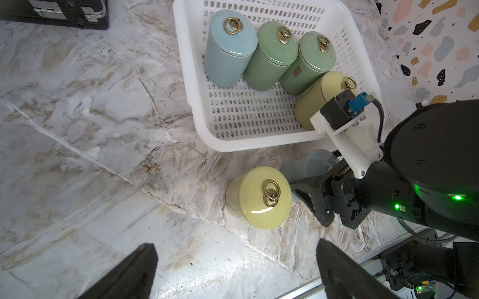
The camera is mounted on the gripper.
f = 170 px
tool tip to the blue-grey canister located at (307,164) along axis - 161 mm.
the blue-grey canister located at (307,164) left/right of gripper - Right.
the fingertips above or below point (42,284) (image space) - Above.
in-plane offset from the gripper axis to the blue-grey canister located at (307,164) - 108 mm right, then 41 mm down.
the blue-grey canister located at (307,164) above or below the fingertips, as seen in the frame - Above.
